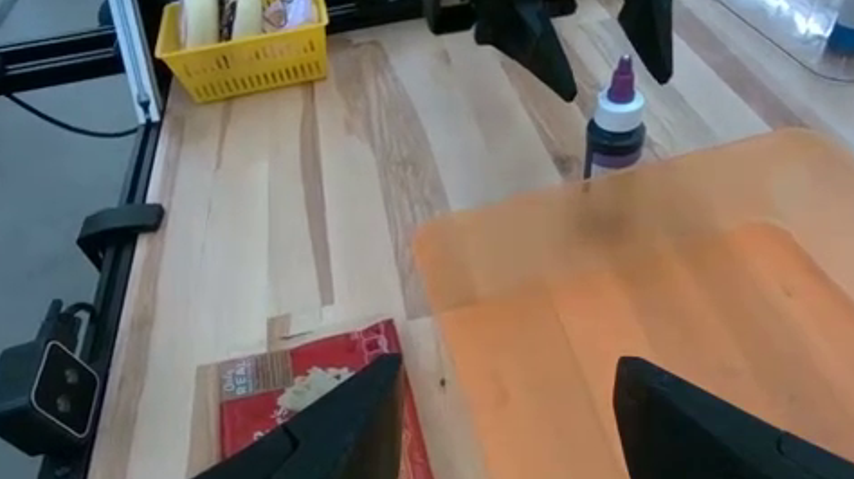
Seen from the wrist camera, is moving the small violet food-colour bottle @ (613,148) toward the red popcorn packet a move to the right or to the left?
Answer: Left
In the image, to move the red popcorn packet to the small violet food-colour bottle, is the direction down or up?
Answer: Up
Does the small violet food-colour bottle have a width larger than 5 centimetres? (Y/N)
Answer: N
